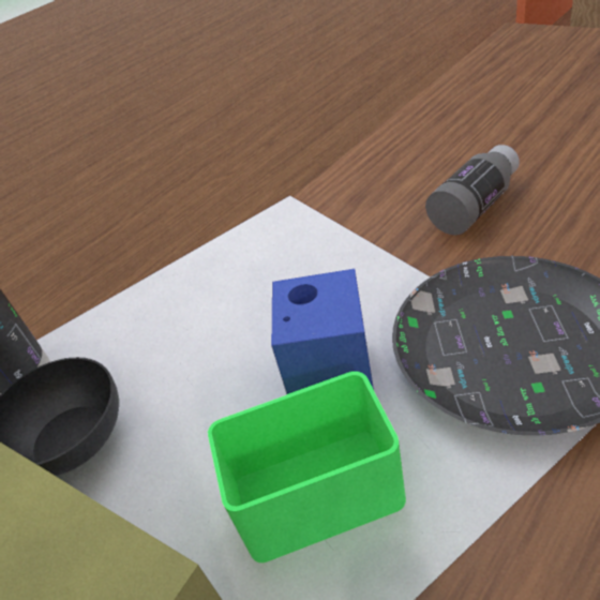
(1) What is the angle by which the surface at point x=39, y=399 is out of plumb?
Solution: 32°
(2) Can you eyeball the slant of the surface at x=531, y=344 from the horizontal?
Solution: 0°
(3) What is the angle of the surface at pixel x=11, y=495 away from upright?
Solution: 90°
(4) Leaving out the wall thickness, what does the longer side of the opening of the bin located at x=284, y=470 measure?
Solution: 91 mm
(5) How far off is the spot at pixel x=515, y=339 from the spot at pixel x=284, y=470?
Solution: 186 mm
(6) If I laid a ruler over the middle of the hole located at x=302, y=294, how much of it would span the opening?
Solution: 20 mm
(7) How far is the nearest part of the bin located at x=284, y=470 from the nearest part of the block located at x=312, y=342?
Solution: 17 mm
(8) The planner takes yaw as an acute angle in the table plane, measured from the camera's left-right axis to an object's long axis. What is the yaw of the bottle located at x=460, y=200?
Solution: 47°
